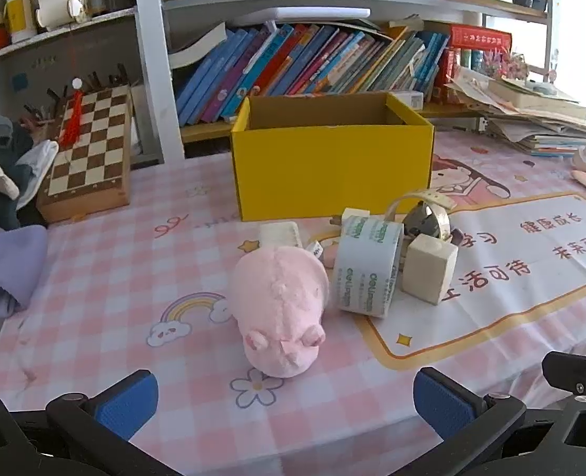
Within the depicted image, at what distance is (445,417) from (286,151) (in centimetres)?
36.4

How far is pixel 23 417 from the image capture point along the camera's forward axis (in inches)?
2.97

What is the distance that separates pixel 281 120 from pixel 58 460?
590 millimetres

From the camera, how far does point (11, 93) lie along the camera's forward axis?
29.92 inches

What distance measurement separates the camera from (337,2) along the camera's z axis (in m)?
0.83

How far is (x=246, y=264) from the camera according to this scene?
0.28 metres

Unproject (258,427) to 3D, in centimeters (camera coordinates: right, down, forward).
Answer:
(-2.2, 12.3, 23.5)

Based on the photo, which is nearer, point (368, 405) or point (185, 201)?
point (368, 405)

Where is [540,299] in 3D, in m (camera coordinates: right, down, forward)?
(0.251, 0.057, 0.339)

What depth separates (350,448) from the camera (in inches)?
9.22

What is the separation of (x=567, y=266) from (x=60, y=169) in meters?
0.72

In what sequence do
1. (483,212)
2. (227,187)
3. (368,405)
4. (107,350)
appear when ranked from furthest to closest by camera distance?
(227,187), (483,212), (107,350), (368,405)

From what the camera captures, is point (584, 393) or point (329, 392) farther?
point (329, 392)

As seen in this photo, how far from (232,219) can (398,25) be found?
0.70 m

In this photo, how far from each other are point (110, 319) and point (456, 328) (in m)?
0.31

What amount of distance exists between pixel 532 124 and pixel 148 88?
29.65 inches

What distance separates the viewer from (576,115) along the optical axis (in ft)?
2.20

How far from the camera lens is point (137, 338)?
0.31m

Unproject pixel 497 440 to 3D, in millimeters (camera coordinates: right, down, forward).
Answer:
(45, 43, 69)

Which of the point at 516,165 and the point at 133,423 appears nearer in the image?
the point at 133,423

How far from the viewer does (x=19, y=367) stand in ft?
0.89

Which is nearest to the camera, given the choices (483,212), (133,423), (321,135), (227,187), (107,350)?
(133,423)

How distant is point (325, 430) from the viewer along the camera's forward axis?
9.15 inches
